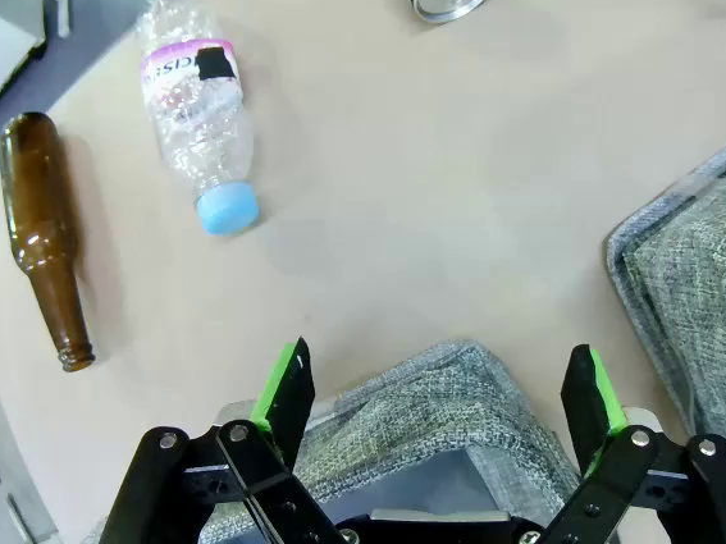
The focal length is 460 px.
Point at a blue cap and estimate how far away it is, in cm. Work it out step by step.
Pixel: (225, 208)
Endpoints: (220, 186), (235, 231)
Span in pixels = sqrt((235 - 220)^2 + (231 - 186)^2) = 47 px
Actual span ≈ 2.3 cm
Depth = focal length * actual span / span in pixels = 460 * 2.3 / 47 = 22.5 cm
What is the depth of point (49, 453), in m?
0.208
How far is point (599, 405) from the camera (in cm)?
10.8
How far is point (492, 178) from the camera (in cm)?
22.7
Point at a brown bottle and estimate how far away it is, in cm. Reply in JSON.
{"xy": [32, 160], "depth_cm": 21.7}
